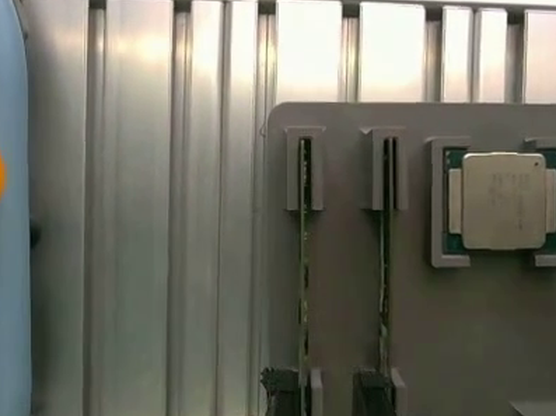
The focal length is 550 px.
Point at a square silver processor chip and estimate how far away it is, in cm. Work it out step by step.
Pixel: (504, 184)
Endpoints: (504, 153), (504, 250)
Apparent span = 250 - 153 = 97 px
Actual span ~ 4.3 cm
Depth = focal length * actual span / apparent span = 550 * 4.3 / 97 = 24.4 cm
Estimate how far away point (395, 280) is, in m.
0.257
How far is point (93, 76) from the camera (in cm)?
26.0
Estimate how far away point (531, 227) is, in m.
0.245
